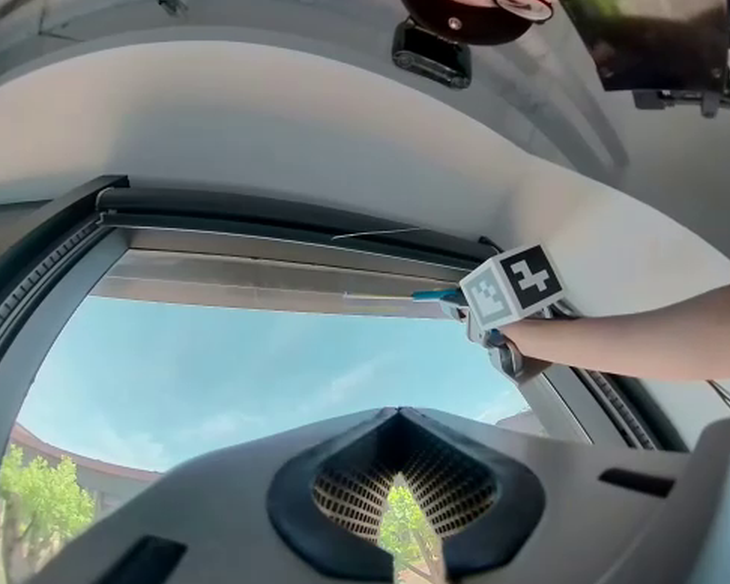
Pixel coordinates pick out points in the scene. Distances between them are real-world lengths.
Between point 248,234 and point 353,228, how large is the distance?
15.6 centimetres

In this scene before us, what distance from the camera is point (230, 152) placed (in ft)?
1.063

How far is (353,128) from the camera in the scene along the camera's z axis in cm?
33.5

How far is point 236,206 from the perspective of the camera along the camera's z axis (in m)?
0.305

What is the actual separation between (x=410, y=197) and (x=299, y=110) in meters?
0.254

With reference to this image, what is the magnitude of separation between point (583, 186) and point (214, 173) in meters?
0.680

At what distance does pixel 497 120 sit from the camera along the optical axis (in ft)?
1.117

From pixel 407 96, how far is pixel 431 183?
168 millimetres

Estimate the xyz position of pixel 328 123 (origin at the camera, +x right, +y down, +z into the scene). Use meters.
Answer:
(-0.065, -0.272, 0.325)

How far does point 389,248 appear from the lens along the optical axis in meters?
0.371

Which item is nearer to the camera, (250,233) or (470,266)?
(250,233)

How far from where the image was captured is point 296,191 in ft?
1.282

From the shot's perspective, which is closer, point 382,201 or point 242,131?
point 242,131

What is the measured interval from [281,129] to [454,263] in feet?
1.254

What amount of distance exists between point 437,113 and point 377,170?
0.149m

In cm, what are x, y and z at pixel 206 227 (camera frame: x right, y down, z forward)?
(-22.2, -9.1, 28.6)

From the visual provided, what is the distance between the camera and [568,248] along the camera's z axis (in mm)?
340

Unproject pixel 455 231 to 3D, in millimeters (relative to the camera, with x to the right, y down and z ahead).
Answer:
(213, -146, 504)

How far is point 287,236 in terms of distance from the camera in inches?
12.59

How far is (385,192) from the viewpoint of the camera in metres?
0.419
